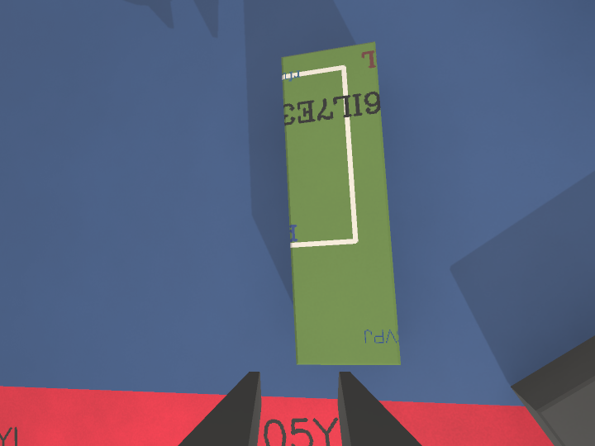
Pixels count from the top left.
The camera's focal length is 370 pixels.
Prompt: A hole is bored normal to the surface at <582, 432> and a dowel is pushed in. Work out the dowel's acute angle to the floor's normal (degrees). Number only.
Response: 0

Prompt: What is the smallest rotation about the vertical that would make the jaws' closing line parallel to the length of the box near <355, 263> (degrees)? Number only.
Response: 87

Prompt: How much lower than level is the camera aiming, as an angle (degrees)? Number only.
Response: 77

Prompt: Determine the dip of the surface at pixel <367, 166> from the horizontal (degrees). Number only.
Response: 0

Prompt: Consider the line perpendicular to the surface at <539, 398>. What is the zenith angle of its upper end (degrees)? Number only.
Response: 90

